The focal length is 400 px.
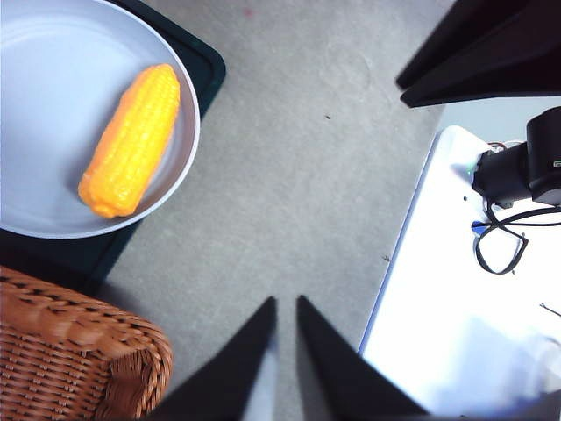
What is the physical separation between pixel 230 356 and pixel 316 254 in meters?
0.32

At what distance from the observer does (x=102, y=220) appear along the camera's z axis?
0.32m

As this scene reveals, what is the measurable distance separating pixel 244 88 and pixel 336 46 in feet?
0.41

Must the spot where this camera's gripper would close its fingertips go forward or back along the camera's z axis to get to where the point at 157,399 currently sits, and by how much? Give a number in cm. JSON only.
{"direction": "forward", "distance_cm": 14.9}

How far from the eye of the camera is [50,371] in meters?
0.30

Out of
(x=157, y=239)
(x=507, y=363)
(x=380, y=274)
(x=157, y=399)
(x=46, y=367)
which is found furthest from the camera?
(x=507, y=363)

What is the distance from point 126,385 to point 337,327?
196 millimetres

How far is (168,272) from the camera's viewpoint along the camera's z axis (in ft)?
1.14

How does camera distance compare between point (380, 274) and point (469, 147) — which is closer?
point (380, 274)

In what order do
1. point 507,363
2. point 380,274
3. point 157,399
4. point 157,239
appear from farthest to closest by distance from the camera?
point 507,363 → point 380,274 → point 157,239 → point 157,399

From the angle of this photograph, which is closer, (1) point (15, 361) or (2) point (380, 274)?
(1) point (15, 361)

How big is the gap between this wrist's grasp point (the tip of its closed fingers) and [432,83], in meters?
0.10

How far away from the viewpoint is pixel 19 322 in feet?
0.92

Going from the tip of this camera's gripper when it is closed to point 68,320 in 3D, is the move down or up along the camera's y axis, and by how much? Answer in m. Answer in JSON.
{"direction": "down", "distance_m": 0.044}

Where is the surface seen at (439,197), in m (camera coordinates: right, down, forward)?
(0.176, -0.015, 0.461)

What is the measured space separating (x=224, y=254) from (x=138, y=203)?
89mm

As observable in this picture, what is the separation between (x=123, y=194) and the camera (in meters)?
0.30

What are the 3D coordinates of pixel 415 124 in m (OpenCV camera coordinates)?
(0.153, -0.103, 0.473)

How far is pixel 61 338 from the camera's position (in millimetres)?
289

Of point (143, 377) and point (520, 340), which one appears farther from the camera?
point (520, 340)

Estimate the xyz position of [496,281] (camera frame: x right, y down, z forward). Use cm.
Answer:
(24.4, 8.2, 46.7)

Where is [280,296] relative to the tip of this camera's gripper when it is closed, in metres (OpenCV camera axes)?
(-0.008, 0.052, 0.255)

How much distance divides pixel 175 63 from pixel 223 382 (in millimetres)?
329

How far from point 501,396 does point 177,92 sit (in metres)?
0.46

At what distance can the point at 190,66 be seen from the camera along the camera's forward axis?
15.13 inches

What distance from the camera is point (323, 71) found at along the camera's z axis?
1.450 feet

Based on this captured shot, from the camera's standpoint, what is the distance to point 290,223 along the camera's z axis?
0.40m
